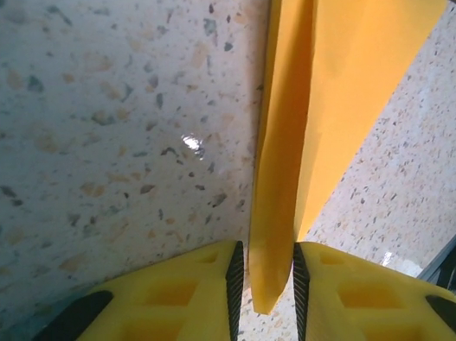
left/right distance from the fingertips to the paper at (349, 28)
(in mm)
23 millimeters right
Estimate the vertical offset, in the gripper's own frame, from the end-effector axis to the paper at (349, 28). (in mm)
55 millimeters up
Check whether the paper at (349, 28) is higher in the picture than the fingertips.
yes
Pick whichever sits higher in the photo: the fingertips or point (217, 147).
point (217, 147)
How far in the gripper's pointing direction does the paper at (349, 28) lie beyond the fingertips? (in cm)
3.6 centimeters
